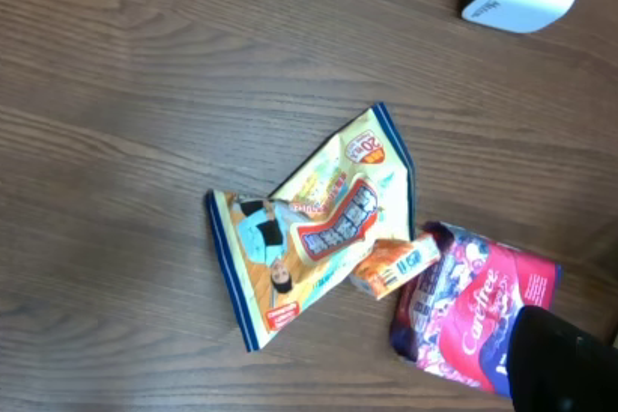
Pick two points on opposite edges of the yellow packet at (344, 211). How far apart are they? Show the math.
Physical size ≈ 19.9 cm
Edges: (224, 276), (414, 175)
Apparent size = √((414 - 224)² + (276 - 175)²) = 215 px
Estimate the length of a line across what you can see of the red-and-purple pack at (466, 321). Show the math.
Physical size ≈ 13.1 cm
Edges: (446, 378), (495, 243)
Apparent size = √((495 - 446)² + (378 - 243)²) = 144 px
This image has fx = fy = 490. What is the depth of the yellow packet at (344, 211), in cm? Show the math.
Depth = focal length · physical size / apparent size = 490 · 19.9 / 215 = 45.4 cm
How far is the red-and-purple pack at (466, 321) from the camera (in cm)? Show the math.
Depth = focal length · physical size / apparent size = 490 · 13.1 / 144 = 44.6 cm
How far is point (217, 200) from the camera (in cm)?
42.9
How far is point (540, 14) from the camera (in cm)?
46.8
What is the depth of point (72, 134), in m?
0.437
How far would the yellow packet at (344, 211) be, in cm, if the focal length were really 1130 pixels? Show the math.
Depth = focal length · physical size / apparent size = 1130 · 19.9 / 215 = 104.6 cm
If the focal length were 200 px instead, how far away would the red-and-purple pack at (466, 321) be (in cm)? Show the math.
Depth = focal length · physical size / apparent size = 200 · 13.1 / 144 = 18.2 cm
